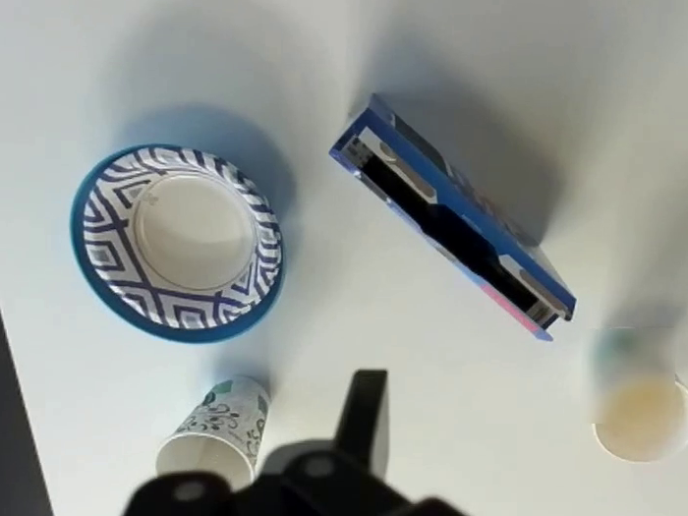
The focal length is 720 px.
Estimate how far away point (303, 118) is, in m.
0.601
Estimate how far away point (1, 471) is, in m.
1.125
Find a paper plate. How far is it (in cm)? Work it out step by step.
Location: (174, 219)
Endpoints: (73, 243), (281, 243)
Span in the image = 281 − 73 = 208 px
True span ≈ 16.6 cm
Distance = focal length × true span ÷ span in the image = 720 × 16.6 ÷ 208 = 57.5 cm
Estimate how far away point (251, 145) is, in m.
0.613
